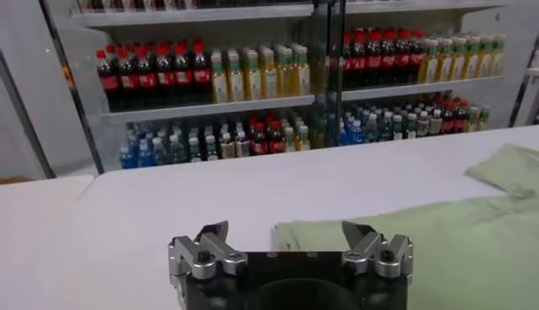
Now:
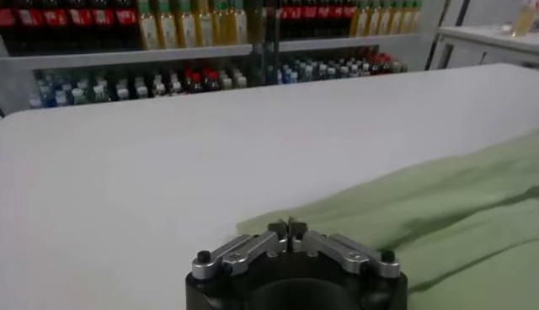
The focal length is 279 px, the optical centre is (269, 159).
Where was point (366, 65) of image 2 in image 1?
[438, 111]
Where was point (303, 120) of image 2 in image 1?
[365, 188]
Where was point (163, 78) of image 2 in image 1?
[230, 127]
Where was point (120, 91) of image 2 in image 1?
[191, 139]
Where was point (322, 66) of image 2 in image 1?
[387, 114]
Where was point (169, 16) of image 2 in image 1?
[238, 73]
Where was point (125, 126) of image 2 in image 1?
[188, 189]
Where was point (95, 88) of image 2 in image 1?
[171, 137]
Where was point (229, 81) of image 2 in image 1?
[291, 129]
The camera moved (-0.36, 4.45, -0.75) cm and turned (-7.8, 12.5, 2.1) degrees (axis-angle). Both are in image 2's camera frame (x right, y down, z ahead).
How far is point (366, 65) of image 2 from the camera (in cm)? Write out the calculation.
In image 1: (438, 111)
Lens distortion: small
Corrected for the turn = (438, 111) rotated by (7.8, -12.5, -2.1) degrees = (365, 73)
Parallax in y = 73 - 65 = 8 px, too small to triangulate
Estimated depth: about 152.2 cm
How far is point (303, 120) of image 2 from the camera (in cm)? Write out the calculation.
In image 1: (365, 188)
Lens distortion: small
Corrected for the turn = (365, 188) rotated by (7.8, -12.5, -2.1) degrees = (301, 147)
Parallax in y = 147 - 120 = 27 px
Pixels from centre = 147 - 159 = -12 px
Depth = (focal length * move down - pixels from centre * move ahead) / parallax = (279 * 4.45 - (-12) * (-0.75)) / 27 = (1241.55 - 9) / 27 = 1232.55 / 27 = 45.6 cm
